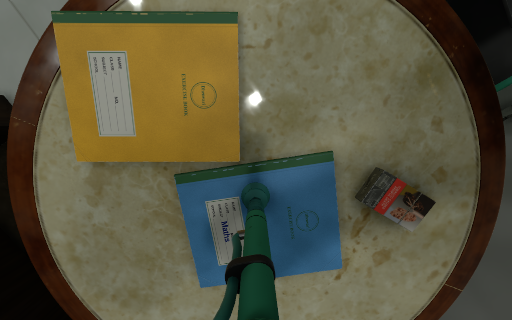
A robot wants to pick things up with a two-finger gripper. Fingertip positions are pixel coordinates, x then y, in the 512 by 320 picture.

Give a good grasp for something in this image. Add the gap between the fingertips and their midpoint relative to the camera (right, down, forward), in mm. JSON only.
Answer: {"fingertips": [[374, 220], [409, 174]], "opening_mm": 66, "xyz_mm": [161, 45, 237]}

